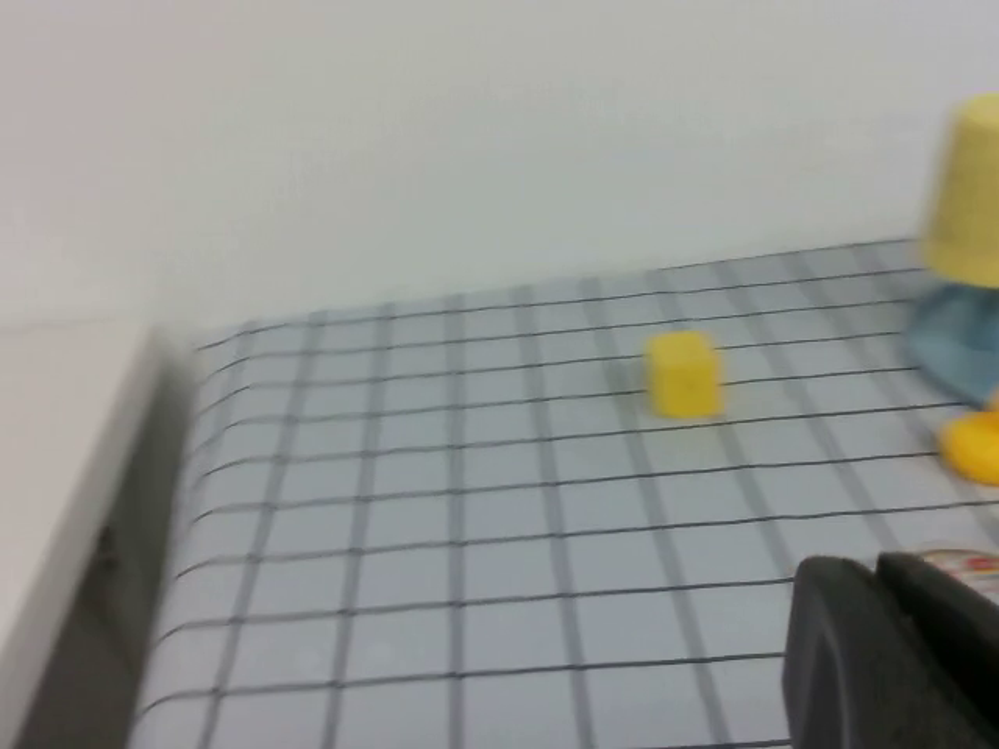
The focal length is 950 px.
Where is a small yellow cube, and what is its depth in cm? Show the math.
Pixel: (681, 359)
Endpoints: (681, 333), (686, 417)
Size in the image = sqrt((686 - 681)**2 + (417 - 333)**2) = 84 px
Actual size ~ 4.7 cm
Depth = focal length * actual size / size in the image = 950 * 4.7 / 84 = 53.2 cm
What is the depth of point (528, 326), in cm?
63.6
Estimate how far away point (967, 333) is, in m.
0.557
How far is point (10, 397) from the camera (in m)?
0.619
